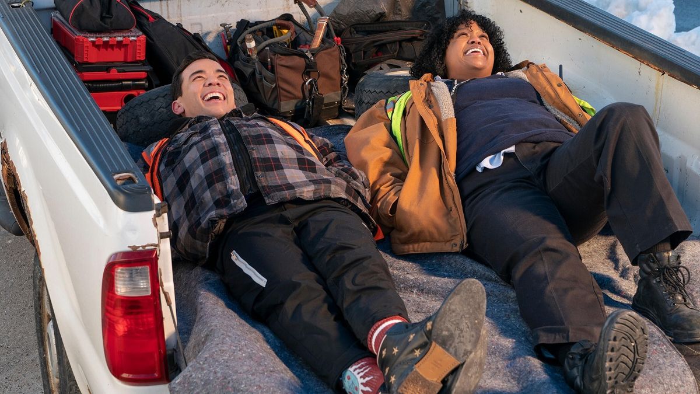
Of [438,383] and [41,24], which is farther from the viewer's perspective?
[41,24]

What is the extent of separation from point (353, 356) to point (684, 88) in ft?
6.37

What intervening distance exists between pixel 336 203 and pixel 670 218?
1.11 m

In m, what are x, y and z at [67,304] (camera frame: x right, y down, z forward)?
(-0.79, 0.30, 2.05)

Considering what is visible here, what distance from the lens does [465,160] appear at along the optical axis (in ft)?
9.71

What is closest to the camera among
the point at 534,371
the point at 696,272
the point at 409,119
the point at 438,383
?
the point at 438,383

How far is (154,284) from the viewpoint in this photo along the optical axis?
1.76 meters

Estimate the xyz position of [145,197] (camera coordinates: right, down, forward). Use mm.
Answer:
(-464, 1, 1657)

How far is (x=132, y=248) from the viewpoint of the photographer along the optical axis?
66.4 inches

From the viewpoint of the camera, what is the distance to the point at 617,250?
2.87 metres

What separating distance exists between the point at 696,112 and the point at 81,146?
242 cm

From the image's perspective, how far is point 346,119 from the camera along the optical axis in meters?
4.31

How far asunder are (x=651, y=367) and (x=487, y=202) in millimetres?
855

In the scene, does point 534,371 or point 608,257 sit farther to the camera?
point 608,257

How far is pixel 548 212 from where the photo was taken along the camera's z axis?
2.61 m

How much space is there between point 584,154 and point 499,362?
816 millimetres

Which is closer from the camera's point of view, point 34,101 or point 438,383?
point 438,383

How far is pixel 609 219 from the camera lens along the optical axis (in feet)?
7.77

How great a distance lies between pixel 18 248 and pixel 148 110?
0.99m

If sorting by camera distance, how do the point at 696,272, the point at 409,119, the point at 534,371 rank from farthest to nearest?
the point at 409,119 > the point at 696,272 > the point at 534,371

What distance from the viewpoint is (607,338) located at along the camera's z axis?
1.86 meters

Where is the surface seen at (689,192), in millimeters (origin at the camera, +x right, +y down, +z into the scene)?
(1386, -17, 2984)

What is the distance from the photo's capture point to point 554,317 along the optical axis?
7.30 feet
